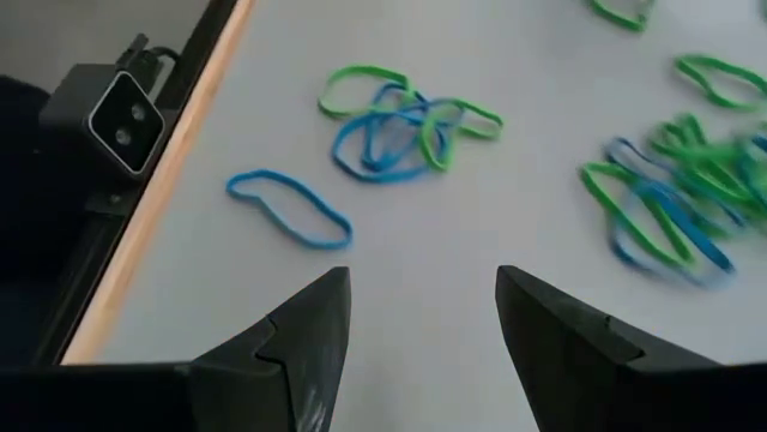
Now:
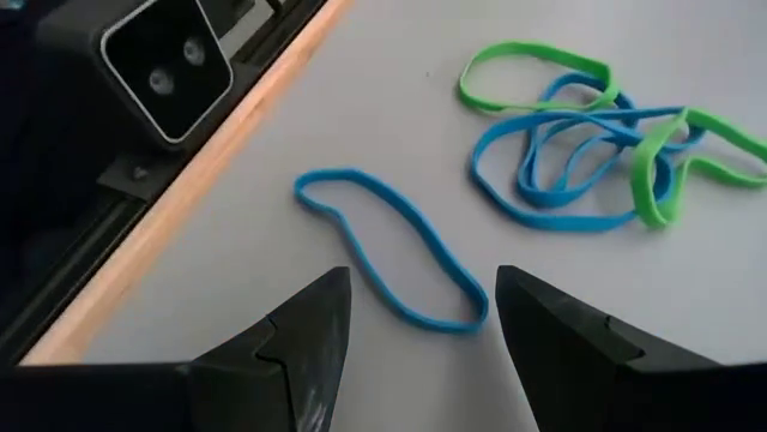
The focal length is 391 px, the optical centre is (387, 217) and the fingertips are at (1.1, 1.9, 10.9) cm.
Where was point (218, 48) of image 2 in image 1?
[152, 106]
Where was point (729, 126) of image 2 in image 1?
[474, 106]
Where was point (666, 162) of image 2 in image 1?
[442, 133]
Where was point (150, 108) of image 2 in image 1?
[120, 155]
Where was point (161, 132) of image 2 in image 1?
[129, 169]
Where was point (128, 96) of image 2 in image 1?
[108, 151]
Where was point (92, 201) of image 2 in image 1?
[84, 224]
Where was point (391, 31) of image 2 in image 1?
[268, 67]
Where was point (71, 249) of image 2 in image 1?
[81, 260]
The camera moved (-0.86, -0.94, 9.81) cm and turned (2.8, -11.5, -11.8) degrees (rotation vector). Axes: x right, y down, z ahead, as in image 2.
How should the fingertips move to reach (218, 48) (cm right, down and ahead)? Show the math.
Match in image 1: (152, 106)
Lens distortion: small
Corrected for the turn = (152, 106) rotated by (-2.8, 11.5, 11.8) degrees = (273, 101)
Parallax in x = 273 − 218 = 55 px
Pixels from centre = 273 − 387 = -114 px
Depth = (focal length × move right − pixels from centre × move ahead) ÷ parallax = (391 × (-0.86) − (-114) × 9.81) ÷ 55 = (-336.26 − (-1118.34)) ÷ 55 = 782.08 ÷ 55 = 14.2 cm
Right of the camera = (x − centre x) × depth ÷ focal length = (218 − 387) × 14.2 ÷ 391 = -6.1 cm
Down from the camera = (y − centre y) × depth ÷ focal length = (48 − 217) × 14.2 ÷ 391 = -6.1 cm
From the fingertips = (right, down, depth) − fingertips = (-6.1, -6.1, 14.2) − (1.1, 1.9, 10.9) = (-7.2, -8.0, 3.3) cm
Between the fingers? no
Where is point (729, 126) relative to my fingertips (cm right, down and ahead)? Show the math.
Match in image 1: (474, 106)
Lens distortion: small
Corrected for the turn = (474, 106) rotated by (-2.8, 11.5, 11.8) degrees = (580, 149)
Parallax in x = 580 − 729 = -149 px
Pixels from centre = 580 − 387 = 193 px
Depth = (focal length × move right − pixels from centre × move ahead) ÷ parallax = (391 × (-0.86) − 193 × 9.81) ÷ (-149) = (-336.26 − 1893.33) ÷ (-149) = -2229.59 ÷ (-149) = 15.0 cm
Right of the camera ≈ 13.3 cm
Down from the camera ≈ -3.5 cm
From the fingertips = (right, down, depth) − fingertips = (13.3, -3.5, 15.0) − (1.1, 1.9, 10.9) = (12.2, -5.4, 4.1) cm
Between the fingers? no
